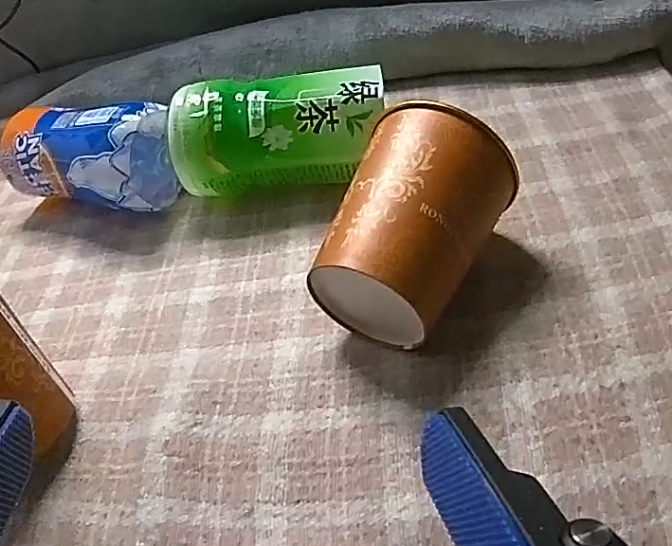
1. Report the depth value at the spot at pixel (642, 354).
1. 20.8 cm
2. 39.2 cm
1
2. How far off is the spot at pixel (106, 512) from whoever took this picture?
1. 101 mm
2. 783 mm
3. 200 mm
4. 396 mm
3
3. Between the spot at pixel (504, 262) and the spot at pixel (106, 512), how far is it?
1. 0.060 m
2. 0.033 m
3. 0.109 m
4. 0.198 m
4
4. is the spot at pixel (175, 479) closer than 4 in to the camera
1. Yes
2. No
2
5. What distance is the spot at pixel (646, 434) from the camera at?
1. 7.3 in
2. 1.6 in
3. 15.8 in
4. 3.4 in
1
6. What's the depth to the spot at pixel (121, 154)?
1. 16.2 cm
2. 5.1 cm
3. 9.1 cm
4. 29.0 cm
4
